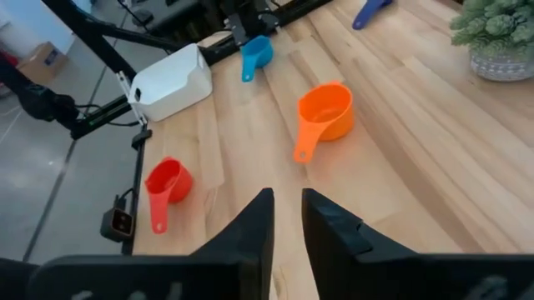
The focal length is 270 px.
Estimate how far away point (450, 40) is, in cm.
46.4
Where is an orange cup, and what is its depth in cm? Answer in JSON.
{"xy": [325, 104], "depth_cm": 45.6}
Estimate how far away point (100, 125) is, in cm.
82.0
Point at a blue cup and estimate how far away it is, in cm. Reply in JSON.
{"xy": [256, 50], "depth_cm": 65.1}
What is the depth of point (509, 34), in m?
0.31
